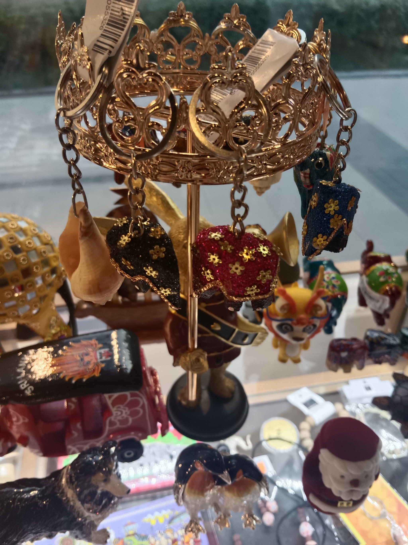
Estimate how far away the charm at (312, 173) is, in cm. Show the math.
Opposite edges: (331, 146), (303, 218)
True span ~ 4.7 cm
Span in pixels = sqrt((331 - 303)**2 + (218 - 146)**2) = 77 px
Focal length ~ 410 px
Distance = focal length * true span / span in pixels = 410 * 4.7 / 77 = 25.0 cm
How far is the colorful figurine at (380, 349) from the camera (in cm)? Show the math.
Opposite edges: (367, 347), (401, 347)
True span ~ 3.5 cm
Span in pixels = 401 - 367 = 34 px
Distance = focal length * true span / span in pixels = 410 * 3.5 / 34 = 42.2 cm
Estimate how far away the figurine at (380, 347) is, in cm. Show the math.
Opposite edges: (368, 347), (401, 347)
True span ~ 3.5 cm
Span in pixels = 401 - 368 = 33 px
Distance = focal length * true span / span in pixels = 410 * 3.5 / 33 = 43.5 cm
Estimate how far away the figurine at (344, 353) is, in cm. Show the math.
Opposite edges: (326, 355), (367, 355)
True span ~ 4.1 cm
Span in pixels = 367 - 326 = 41 px
Distance = focal length * true span / span in pixels = 410 * 4.1 / 41 = 41.0 cm
